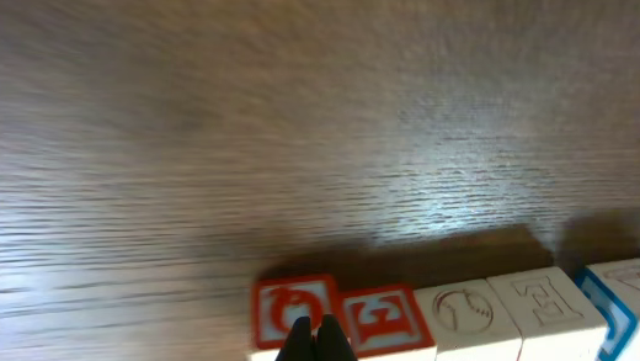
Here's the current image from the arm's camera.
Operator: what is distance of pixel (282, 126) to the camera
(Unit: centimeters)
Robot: 11.0
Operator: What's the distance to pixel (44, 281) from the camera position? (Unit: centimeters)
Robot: 12.6
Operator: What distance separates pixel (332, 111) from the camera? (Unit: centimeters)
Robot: 10.9
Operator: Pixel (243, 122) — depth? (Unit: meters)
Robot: 0.108
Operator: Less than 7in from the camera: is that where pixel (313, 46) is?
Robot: yes
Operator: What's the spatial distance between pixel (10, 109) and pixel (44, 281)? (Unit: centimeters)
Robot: 5.9
